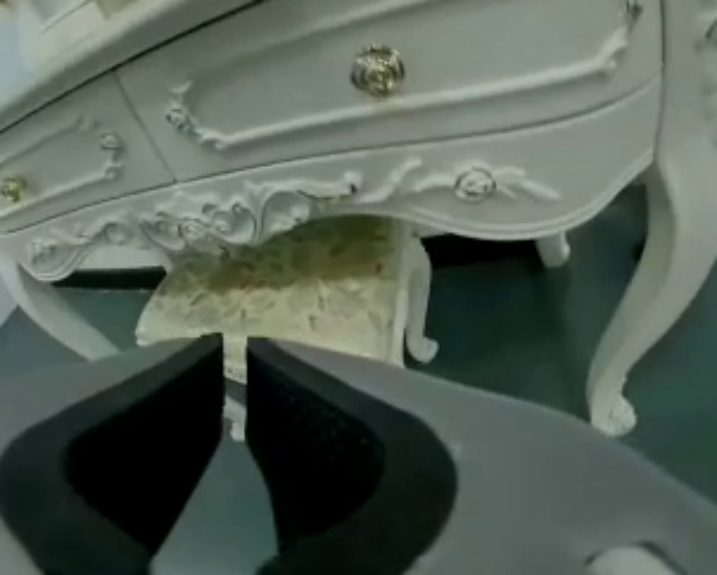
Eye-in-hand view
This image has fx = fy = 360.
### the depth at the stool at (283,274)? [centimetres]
~44.6 centimetres

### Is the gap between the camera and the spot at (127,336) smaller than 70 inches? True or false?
true

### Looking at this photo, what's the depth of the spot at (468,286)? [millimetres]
~906 millimetres

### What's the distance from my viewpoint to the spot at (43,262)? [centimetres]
~37.1 centimetres

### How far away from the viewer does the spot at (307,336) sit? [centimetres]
~38.9 centimetres

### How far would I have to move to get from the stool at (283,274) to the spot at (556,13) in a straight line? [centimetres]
~37.5 centimetres

